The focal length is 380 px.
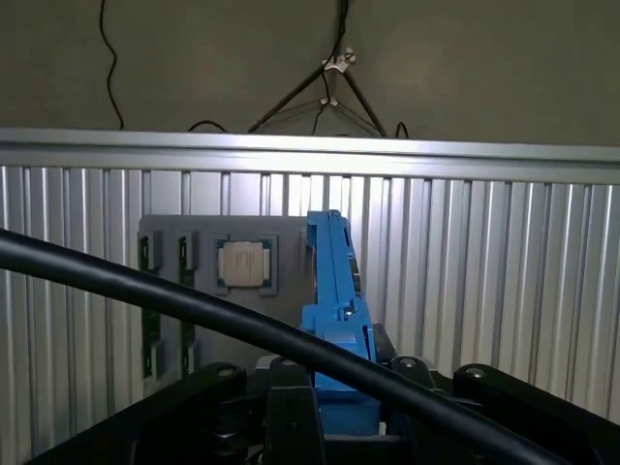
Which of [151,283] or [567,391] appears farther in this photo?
[567,391]

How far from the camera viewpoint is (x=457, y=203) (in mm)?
379

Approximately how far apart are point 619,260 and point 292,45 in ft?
3.554

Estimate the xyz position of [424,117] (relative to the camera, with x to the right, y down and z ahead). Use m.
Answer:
(0.366, -0.378, 1.208)

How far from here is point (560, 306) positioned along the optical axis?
387mm

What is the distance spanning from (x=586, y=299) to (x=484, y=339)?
11.2cm

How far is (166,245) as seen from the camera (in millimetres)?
365

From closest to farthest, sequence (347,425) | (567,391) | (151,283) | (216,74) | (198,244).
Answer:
(151,283), (347,425), (198,244), (567,391), (216,74)

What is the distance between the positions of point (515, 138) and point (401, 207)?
1.057m

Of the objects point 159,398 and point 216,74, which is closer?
point 159,398

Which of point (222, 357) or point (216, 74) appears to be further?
point (216, 74)

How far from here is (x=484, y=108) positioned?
47.81 inches

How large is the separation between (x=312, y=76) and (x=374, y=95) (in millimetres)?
384

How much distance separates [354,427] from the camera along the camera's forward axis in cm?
11.2

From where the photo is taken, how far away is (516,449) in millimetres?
72

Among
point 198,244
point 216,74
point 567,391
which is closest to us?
point 198,244

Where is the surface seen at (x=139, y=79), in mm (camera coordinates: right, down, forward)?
(-533, -492, 1187)

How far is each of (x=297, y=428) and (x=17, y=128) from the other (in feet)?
1.424

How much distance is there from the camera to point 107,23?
1.183 meters

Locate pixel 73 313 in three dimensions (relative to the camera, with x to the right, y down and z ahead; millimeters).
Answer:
(-243, 79, 388)

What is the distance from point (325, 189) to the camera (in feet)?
1.239

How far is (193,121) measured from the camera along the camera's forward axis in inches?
46.90

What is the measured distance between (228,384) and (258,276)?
26.6 centimetres
